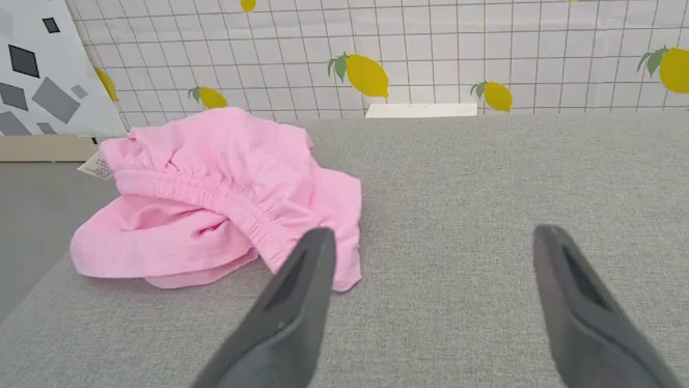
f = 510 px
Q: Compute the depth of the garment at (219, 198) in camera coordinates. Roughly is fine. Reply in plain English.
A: Its depth is about 353 mm.
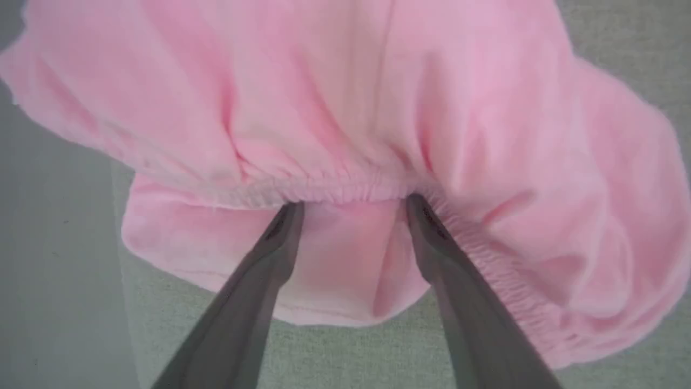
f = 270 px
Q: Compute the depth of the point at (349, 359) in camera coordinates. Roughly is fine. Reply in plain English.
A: Its depth is about 133 mm.
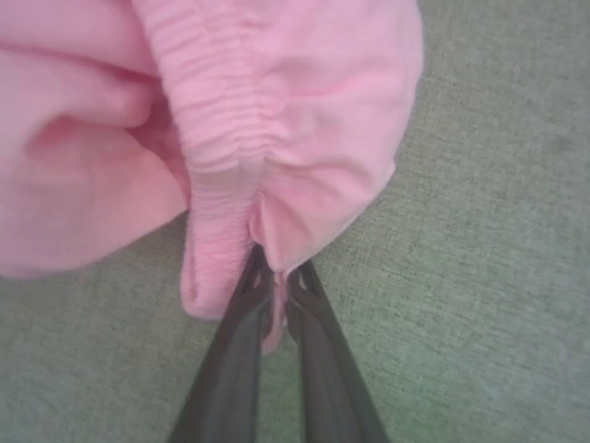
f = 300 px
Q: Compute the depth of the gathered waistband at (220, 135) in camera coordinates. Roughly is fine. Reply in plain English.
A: Its depth is about 64 mm.
